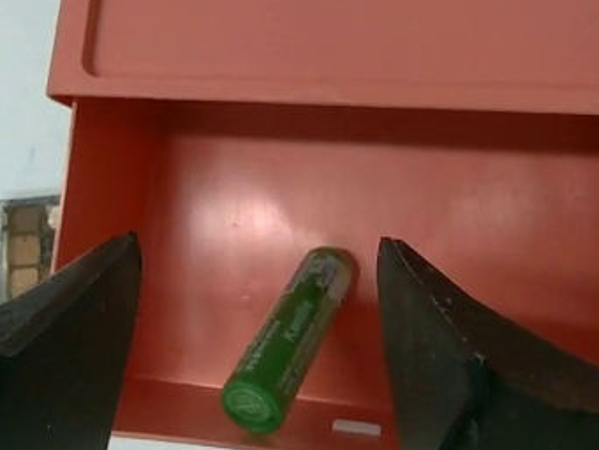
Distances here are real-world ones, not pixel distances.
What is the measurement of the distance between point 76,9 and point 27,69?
0.28 meters

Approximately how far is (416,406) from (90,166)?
140 millimetres

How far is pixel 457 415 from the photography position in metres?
0.09

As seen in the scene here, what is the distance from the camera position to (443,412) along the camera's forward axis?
4.02 inches

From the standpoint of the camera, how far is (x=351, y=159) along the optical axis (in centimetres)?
24.7

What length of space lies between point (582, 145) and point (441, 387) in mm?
156

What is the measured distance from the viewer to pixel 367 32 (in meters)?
0.18

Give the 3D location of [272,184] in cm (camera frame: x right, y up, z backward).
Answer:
(-1.0, 1.5, -25.3)

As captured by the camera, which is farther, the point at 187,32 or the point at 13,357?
the point at 187,32

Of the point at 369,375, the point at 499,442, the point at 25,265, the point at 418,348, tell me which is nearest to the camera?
the point at 499,442

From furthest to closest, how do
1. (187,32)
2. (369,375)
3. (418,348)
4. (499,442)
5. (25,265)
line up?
(25,265) → (369,375) → (187,32) → (418,348) → (499,442)

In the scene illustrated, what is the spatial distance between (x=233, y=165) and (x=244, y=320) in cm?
5.7

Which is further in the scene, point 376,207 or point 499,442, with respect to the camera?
point 376,207

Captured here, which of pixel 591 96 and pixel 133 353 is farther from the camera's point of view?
pixel 133 353

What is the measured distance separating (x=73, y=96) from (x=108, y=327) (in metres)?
0.09

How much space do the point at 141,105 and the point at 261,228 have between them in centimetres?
6.2

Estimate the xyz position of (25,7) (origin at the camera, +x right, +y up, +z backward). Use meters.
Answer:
(-0.189, 0.149, -0.460)

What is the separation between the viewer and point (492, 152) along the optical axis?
23.7cm

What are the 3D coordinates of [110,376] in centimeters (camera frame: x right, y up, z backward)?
(-3.7, -3.0, -13.8)

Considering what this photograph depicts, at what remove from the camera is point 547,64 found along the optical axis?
0.17 m

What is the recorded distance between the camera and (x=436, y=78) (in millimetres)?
176

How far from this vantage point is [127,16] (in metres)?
0.20

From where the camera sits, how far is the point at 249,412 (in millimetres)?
194
